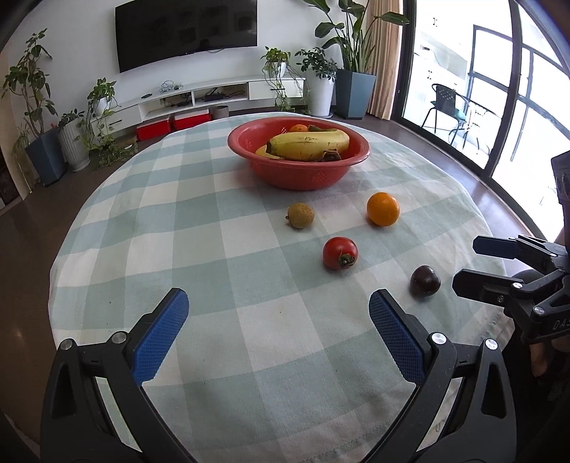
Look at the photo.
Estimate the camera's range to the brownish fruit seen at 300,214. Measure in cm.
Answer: 22.1
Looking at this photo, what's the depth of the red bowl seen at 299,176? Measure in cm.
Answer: 24.3
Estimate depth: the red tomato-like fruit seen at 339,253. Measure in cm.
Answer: 17.9
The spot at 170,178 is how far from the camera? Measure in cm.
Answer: 30.2
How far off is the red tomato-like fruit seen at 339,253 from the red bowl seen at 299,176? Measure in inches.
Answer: 4.1
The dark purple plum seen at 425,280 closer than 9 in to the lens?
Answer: Yep.
